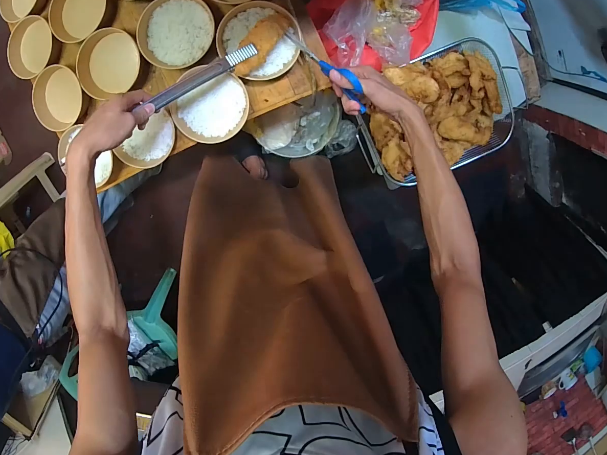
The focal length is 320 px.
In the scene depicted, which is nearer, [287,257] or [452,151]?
[287,257]

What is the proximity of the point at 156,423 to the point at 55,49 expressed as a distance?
680 mm

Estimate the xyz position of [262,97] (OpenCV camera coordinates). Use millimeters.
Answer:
(-72, -245, 556)

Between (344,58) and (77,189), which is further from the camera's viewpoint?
(344,58)

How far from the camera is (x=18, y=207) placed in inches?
48.52

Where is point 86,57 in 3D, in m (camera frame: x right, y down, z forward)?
(-0.419, -0.338, 0.442)

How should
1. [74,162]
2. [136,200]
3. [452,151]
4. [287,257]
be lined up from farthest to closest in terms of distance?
[136,200]
[452,151]
[287,257]
[74,162]

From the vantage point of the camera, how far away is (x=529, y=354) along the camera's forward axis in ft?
2.97

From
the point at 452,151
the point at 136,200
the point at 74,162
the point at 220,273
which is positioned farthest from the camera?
the point at 136,200

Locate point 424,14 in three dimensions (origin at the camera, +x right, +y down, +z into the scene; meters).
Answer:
(0.277, -0.438, 0.516)

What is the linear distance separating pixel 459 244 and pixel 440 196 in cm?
7.3

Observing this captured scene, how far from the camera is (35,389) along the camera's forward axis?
109.0 centimetres

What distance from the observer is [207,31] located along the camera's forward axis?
46.5cm

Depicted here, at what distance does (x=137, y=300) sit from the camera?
1689 mm

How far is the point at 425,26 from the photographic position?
54.5cm

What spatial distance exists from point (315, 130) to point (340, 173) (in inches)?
24.55

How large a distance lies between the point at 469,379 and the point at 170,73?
670mm

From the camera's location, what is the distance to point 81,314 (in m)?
0.31

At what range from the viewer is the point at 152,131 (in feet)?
1.78

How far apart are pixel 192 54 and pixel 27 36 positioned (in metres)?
0.41

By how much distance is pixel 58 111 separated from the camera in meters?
0.50

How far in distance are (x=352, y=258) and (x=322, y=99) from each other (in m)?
0.62

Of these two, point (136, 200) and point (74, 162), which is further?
point (136, 200)
